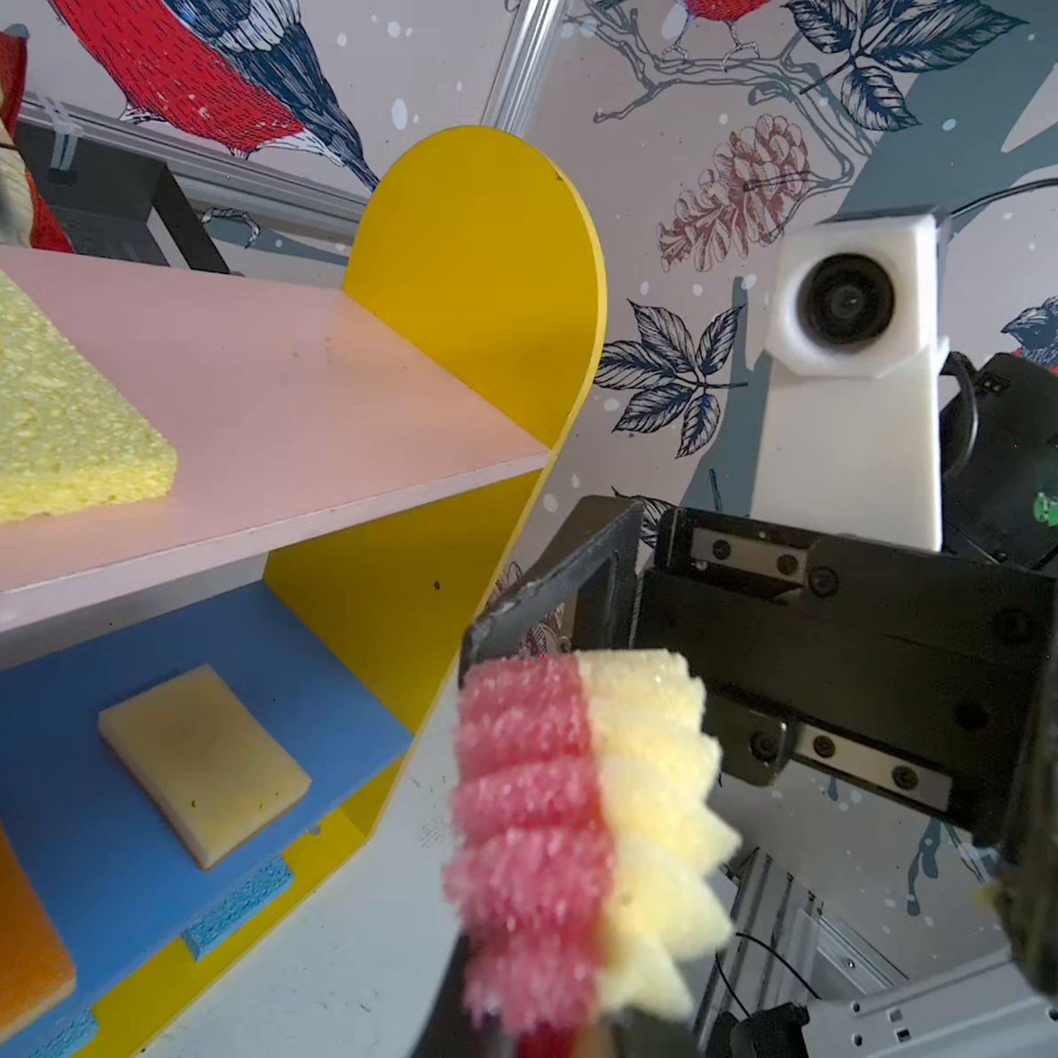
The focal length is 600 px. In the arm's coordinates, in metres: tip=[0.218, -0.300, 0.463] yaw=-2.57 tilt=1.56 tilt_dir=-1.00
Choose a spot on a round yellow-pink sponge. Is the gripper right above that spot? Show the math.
Round yellow-pink sponge: pixel (585, 825)
Going straight down, the gripper lands at: (444, 1015)
Gap right in the picture ~ -0.004 m
Gap up in the picture ~ -0.012 m (measured parallel to the ground, though from here the point appears above the landing spot)
Picture right, in the arm's axes = (cos(yaw), sin(yaw)) = (cos(-2.57), sin(-2.57)) = (-0.841, -0.541)
Picture up, in the arm's axes = (-sin(yaw), cos(yaw)) = (0.541, -0.841)
Move = gap right * picture right + gap up * picture up = -0.004 * (-0.841, -0.541) + (-0.012) * (0.541, -0.841) = (-0.003, 0.012) m
New position = tip + move = (0.218, -0.300) + (-0.003, 0.012) = (0.215, -0.288) m
Length of the move = sqrt((-0.003)**2 + 0.012**2) = 0.012 m
Lined up (within 0.02 m)? 0.012 < 0.02, so yes
